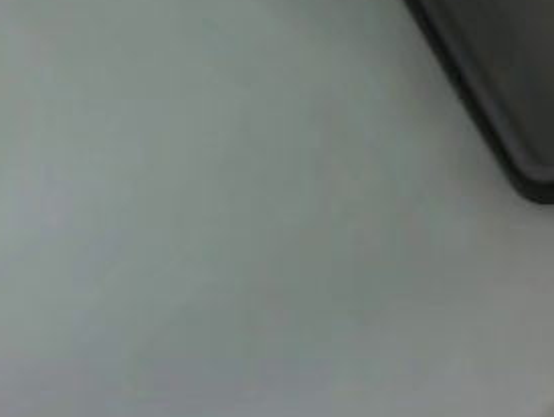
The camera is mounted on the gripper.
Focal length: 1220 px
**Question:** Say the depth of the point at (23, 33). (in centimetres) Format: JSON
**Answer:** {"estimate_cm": 31.6}

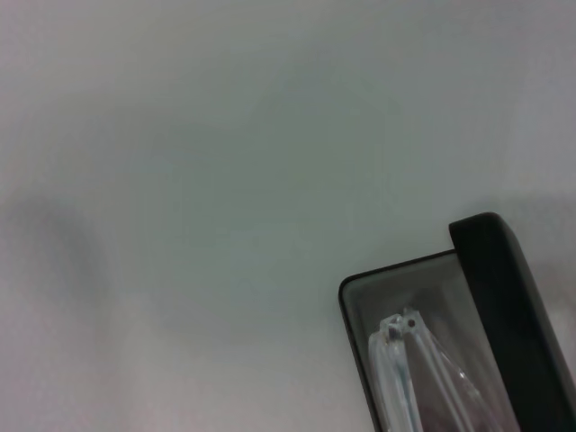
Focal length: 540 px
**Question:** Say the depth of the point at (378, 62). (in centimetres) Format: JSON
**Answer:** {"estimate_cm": 29.9}

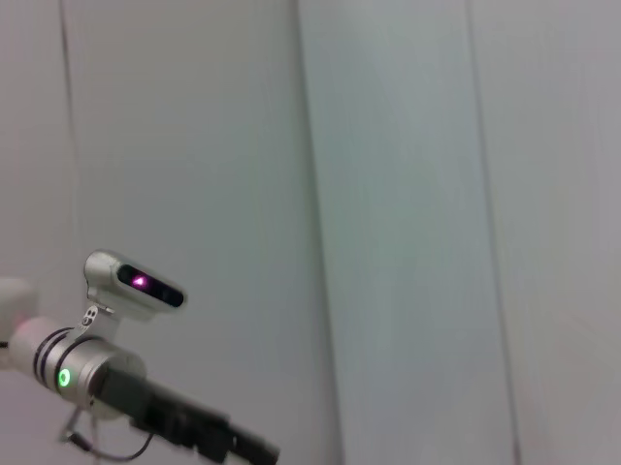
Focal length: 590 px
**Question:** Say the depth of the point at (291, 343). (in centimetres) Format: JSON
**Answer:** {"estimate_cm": 91.0}

